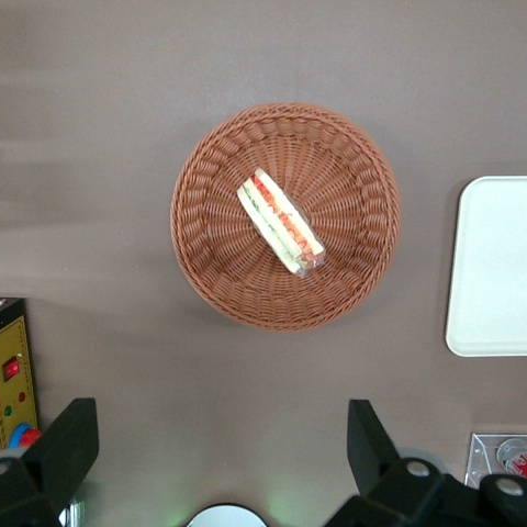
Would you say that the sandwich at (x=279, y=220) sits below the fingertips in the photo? No.
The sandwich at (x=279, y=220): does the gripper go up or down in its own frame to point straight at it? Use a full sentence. In the gripper's frame, pointing straight at the sandwich at (x=279, y=220) requires the gripper to move up.
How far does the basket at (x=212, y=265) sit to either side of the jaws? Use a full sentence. Measured left/right from the fingertips, the basket at (x=212, y=265) sits 4.8 centimeters to the left.
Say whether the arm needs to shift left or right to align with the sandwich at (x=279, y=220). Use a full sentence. The lateral correction needed for the sandwich at (x=279, y=220) is to the right.
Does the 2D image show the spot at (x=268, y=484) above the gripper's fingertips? No.
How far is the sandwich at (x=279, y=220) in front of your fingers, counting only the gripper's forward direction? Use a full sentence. Projected onto the approach axis, the distance from the fingertips to the sandwich at (x=279, y=220) comes to 34.0 centimeters.
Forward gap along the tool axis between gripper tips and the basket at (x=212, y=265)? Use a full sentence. The basket at (x=212, y=265) lies ahead of the gripper tips, along the gripper axis, by 43.5 centimeters.
